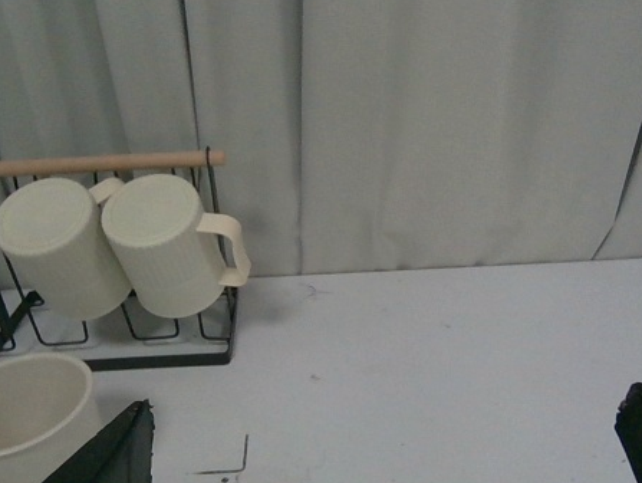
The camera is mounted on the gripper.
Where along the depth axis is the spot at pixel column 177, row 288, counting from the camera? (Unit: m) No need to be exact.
0.45 m
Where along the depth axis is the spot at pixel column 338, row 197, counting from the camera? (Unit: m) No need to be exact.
0.58 m
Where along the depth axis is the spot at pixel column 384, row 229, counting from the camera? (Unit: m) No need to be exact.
0.62 m
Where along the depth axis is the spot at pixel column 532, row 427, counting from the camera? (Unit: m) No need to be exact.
0.44 m
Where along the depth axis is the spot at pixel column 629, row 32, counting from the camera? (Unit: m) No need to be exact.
0.52 m
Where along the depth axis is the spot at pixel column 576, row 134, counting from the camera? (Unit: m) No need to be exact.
0.57 m
